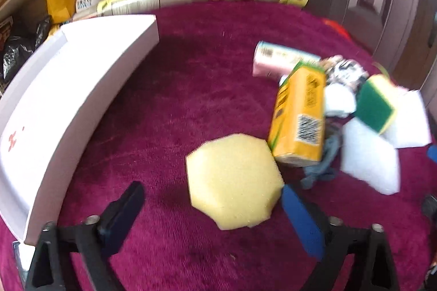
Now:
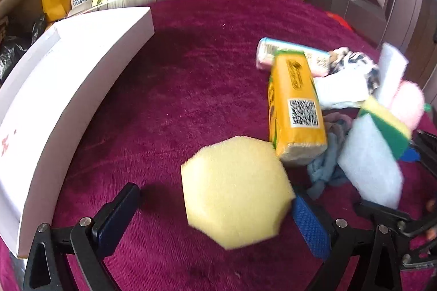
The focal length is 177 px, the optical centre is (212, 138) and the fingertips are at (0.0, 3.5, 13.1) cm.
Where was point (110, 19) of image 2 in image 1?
[116, 25]
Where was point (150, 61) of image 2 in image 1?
[155, 66]
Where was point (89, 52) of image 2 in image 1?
[97, 57]
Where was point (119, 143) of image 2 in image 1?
[127, 140]
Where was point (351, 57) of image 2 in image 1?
[343, 65]
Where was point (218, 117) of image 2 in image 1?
[216, 117]
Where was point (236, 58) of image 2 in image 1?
[234, 65]
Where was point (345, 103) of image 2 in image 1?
[336, 112]
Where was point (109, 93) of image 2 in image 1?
[118, 95]
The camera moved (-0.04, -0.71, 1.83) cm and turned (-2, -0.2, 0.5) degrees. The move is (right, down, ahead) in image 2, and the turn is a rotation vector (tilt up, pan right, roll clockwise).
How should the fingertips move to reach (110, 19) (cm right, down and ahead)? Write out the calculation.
Same point in image 1: (116, 25)
Lens distortion: too large to triangulate
Estimated depth ≈ 17.9 cm
Right of the camera ≈ -14.8 cm
Down from the camera ≈ -17.2 cm
From the fingertips = (right, down, depth) - fingertips = (-14.8, -17.2, 17.9) - (0.0, 3.5, 13.1) = (-14.8, -20.7, 4.8) cm
Is that point where the fingertips would close? no
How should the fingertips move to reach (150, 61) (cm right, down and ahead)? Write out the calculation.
Same point in image 1: (155, 66)
Lens distortion: too large to triangulate
Estimated depth ≈ 19.7 cm
Right of the camera ≈ -7.8 cm
Down from the camera ≈ -9.6 cm
From the fingertips = (right, down, depth) - fingertips = (-7.8, -9.6, 19.7) - (0.0, 3.5, 13.1) = (-7.8, -13.1, 6.6) cm
Is that point where the fingertips would close? no
